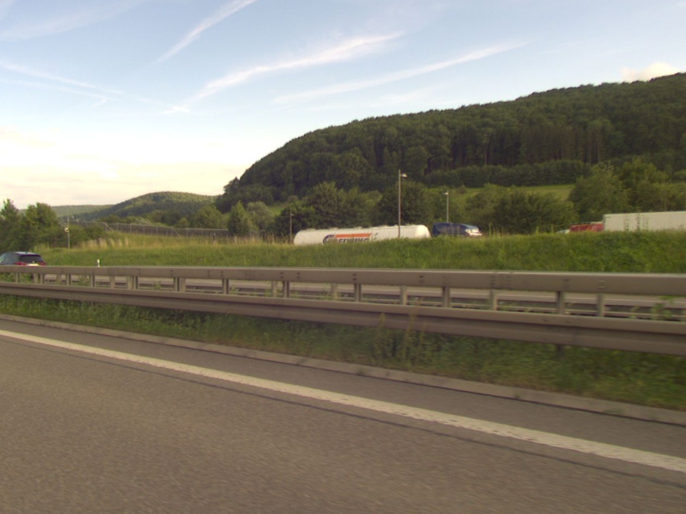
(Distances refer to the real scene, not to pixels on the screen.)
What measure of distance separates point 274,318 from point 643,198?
224 feet

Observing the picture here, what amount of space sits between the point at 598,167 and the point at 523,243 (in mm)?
36586

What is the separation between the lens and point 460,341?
23.5 feet

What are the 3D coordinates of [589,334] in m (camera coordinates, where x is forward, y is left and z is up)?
(6.11, -2.42, -0.75)

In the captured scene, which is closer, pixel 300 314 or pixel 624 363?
pixel 624 363

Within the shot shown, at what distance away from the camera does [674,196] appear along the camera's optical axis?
64.6m

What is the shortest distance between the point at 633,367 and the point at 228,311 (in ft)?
18.0

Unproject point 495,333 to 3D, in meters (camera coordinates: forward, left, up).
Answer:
(6.65, -1.66, -0.82)

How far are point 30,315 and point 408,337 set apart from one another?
30.5ft

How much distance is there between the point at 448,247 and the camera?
3044cm

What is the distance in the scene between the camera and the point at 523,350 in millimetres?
6898

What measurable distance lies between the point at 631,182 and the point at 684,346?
65318 mm

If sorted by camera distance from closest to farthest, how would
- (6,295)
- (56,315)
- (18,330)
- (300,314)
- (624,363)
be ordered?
1. (624,363)
2. (300,314)
3. (18,330)
4. (56,315)
5. (6,295)

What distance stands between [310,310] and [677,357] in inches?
166

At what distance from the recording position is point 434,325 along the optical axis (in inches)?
277

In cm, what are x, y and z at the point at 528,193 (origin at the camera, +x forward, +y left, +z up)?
(6595, -2001, 675)

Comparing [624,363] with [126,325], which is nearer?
[624,363]

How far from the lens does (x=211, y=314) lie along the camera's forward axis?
383 inches

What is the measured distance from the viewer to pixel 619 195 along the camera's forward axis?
5989cm

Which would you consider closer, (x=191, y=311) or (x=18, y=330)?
(x=191, y=311)

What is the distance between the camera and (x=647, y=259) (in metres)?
24.9

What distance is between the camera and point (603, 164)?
198 feet

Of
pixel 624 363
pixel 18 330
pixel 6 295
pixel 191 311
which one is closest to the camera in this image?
pixel 624 363
